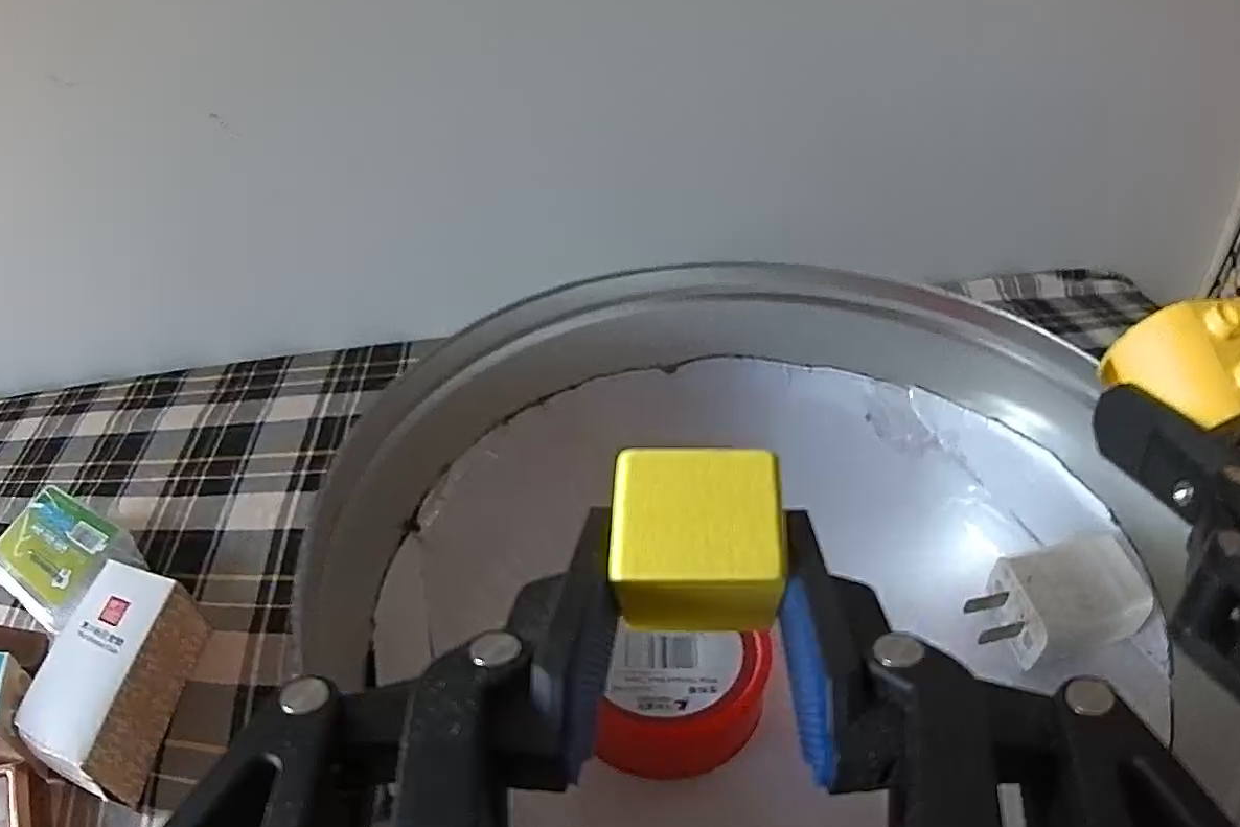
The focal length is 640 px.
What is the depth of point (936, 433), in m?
0.26
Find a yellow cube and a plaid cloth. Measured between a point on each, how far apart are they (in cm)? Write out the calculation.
Yellow cube: pixel (694, 520), depth ≈ 10.3 cm
Plaid cloth: pixel (212, 463), depth ≈ 22.6 cm
Difference in the image plane ≈ 21.8 cm
Depth difference = 22.6 - 10.3 = 12.3 cm
Total distance = sqrt(difference in the image plane^2 + depth difference^2) = sqrt(21.8^2 + 12.3^2) = 25.0 cm
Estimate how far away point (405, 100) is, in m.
0.26
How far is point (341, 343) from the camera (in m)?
0.31
